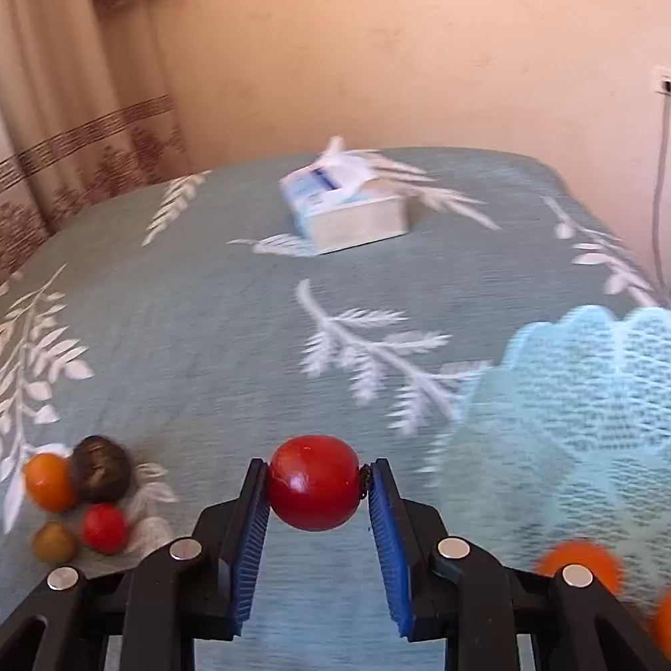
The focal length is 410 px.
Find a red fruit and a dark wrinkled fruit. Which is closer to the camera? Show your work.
Red fruit: pixel (314, 473), depth: about 11.5 cm
Dark wrinkled fruit: pixel (98, 461), depth: about 20.3 cm
Comparison: 11.5 < 20.3
Closer: red fruit
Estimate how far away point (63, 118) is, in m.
0.581
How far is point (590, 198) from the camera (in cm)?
98.9
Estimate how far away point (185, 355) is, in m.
0.299
